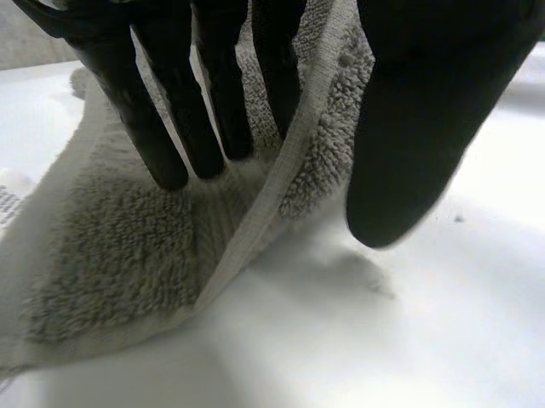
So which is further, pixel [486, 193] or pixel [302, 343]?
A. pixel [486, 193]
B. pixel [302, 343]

A

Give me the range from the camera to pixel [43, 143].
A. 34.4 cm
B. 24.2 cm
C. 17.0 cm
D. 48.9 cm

A

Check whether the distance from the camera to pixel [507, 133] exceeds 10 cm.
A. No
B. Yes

B

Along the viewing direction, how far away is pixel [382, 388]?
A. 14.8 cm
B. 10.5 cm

A

